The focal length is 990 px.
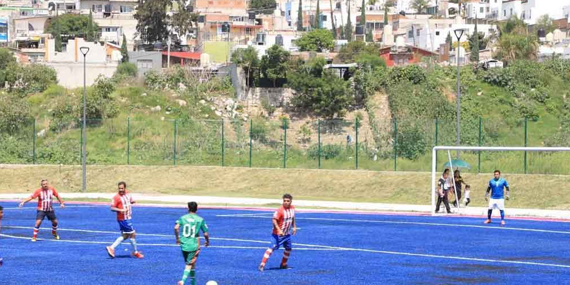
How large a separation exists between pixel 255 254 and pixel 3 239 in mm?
9036

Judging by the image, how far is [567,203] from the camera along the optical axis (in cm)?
4732

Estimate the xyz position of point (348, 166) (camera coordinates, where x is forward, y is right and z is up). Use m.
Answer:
(62.49, 4.04, -1.51)

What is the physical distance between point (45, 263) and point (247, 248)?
6.27 m

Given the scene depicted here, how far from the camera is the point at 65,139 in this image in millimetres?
71323

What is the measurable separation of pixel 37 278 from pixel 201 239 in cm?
877

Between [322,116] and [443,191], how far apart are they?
38.3m

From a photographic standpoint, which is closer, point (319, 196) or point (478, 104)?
point (319, 196)

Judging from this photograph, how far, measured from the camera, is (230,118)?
262 ft

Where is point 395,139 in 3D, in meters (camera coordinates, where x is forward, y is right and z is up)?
(61.24, 6.84, 0.21)

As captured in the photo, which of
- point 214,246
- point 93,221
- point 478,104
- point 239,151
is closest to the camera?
point 214,246

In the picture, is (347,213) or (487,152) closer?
(347,213)

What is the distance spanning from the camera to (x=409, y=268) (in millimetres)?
24810

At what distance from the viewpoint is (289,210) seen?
22.9 m

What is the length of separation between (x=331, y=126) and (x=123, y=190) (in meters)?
49.2

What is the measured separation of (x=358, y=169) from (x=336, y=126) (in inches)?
500

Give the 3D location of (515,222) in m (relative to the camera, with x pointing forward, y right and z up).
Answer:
(38.07, 8.85, -3.08)

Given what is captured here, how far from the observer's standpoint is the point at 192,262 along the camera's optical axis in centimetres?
1998

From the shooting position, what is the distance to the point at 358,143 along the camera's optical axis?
219 ft

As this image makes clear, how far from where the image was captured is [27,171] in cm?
6175

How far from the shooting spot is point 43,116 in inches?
3052

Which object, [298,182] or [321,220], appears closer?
[321,220]

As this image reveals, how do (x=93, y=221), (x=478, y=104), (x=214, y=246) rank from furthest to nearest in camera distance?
(x=478, y=104) > (x=93, y=221) > (x=214, y=246)
